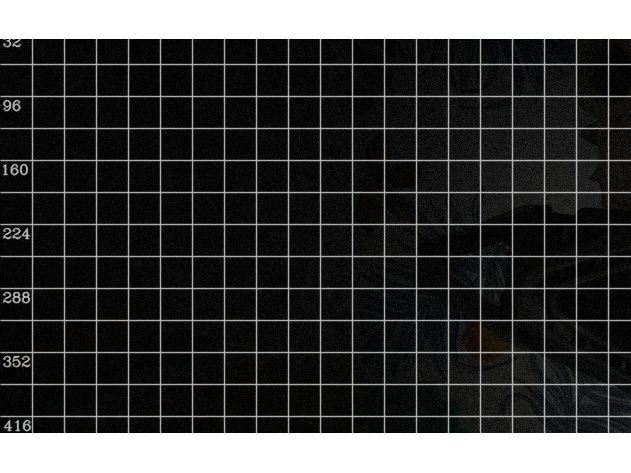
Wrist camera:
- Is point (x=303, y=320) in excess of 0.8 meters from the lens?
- nope
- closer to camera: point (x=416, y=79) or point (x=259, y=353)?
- point (x=259, y=353)
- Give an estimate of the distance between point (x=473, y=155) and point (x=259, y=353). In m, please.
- 0.422 meters
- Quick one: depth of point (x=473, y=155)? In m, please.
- 0.632 meters
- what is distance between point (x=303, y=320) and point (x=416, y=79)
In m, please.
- 0.382 meters
